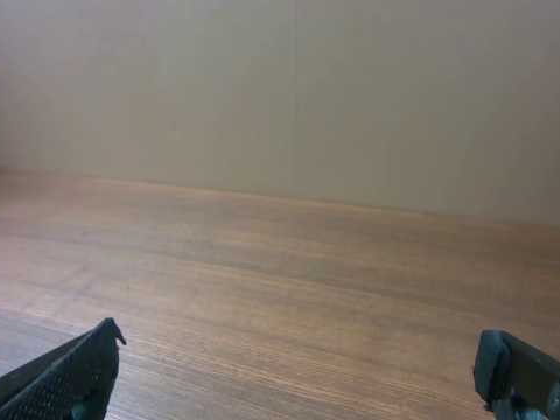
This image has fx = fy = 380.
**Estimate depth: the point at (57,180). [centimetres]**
81.2 cm

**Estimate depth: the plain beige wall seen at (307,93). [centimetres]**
59.2 cm

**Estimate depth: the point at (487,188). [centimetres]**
55.2 cm

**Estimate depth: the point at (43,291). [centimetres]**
45.1 cm

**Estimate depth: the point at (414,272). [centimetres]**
44.8 cm

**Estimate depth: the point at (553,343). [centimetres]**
33.1 cm

